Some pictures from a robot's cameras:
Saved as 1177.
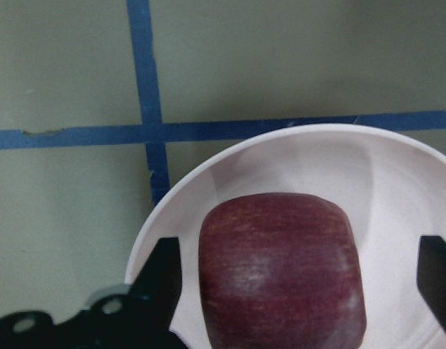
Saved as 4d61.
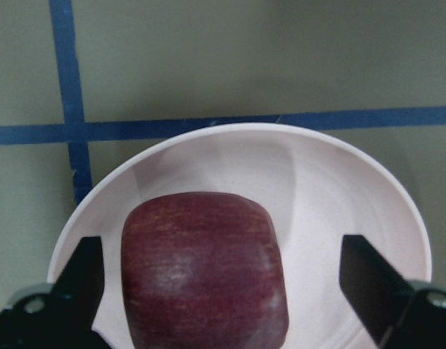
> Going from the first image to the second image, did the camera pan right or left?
right
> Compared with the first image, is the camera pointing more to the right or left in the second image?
right
